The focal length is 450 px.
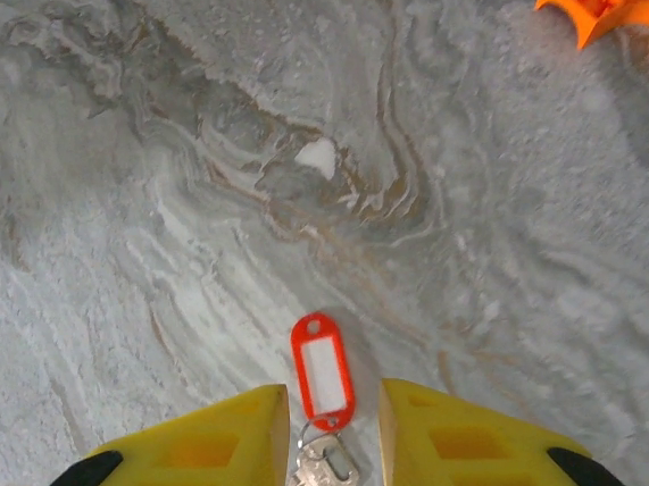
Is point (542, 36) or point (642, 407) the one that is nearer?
point (642, 407)

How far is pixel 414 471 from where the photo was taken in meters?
0.061

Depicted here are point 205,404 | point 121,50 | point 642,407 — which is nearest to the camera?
point 642,407

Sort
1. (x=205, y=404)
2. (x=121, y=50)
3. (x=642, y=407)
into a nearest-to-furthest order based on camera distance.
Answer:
(x=642, y=407), (x=205, y=404), (x=121, y=50)

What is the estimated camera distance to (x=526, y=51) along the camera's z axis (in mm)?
205

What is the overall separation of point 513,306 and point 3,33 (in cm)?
33.0

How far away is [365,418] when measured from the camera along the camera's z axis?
7.23 inches

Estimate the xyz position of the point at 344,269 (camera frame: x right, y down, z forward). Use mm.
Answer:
(9, 12, 199)

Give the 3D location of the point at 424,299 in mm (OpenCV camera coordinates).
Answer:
(43, 24, 190)

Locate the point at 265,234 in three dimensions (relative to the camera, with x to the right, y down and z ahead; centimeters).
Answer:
(-2.8, -0.4, 21.0)

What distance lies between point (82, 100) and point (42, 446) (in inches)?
7.11

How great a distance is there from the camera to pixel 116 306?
21.7 centimetres

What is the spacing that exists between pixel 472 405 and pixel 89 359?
195mm

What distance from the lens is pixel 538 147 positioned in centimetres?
19.4

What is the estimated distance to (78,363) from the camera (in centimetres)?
21.4

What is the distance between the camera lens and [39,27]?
0.879 feet

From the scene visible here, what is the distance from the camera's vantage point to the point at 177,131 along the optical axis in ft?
0.762

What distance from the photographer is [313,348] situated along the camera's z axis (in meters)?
0.194

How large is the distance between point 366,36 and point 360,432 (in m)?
0.187

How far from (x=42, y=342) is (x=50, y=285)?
2.8cm

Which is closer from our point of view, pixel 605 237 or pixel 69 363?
pixel 605 237

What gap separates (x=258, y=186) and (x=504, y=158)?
114 mm

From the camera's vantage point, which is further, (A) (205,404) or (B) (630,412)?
(A) (205,404)
